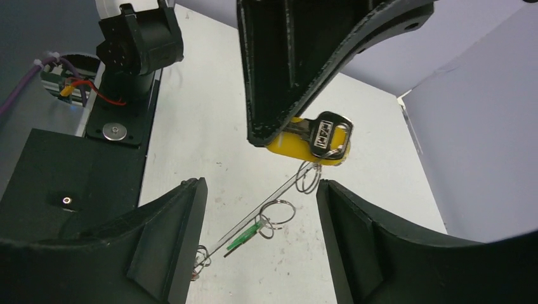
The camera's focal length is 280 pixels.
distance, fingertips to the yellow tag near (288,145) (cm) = 2.6
